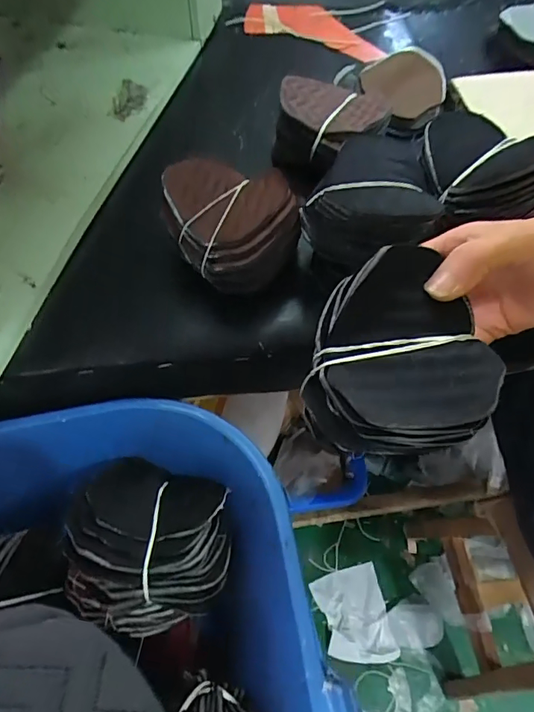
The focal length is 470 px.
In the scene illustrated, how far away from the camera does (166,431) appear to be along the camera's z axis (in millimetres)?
383

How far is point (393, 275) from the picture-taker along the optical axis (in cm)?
25.1

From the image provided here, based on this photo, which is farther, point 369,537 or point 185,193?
point 369,537

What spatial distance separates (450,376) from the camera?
0.805 ft

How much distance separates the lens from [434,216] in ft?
1.108

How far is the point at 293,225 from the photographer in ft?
1.171

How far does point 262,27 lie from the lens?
61.1 centimetres

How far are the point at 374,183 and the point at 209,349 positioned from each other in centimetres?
18.2

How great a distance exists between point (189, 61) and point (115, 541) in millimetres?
523

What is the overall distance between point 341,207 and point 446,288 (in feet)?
0.397

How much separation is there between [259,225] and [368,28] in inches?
19.02

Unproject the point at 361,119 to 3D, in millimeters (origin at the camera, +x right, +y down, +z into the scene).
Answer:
(86, -216, 428)

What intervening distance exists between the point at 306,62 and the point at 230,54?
0.108 m

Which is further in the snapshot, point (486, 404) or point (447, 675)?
point (447, 675)

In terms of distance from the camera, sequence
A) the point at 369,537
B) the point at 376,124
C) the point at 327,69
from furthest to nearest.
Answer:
the point at 369,537
the point at 327,69
the point at 376,124

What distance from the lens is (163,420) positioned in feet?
1.238

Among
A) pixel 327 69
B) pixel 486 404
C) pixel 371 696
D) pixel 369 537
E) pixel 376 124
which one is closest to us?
pixel 486 404

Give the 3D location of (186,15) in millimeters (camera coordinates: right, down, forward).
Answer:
(-93, -395, 543)

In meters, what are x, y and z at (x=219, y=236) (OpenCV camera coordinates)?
(-0.036, -0.090, 0.353)

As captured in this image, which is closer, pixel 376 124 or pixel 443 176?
pixel 443 176

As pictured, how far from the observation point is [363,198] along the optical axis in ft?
1.135

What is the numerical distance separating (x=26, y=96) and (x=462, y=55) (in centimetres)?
59.0

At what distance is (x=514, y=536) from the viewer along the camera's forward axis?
0.525m
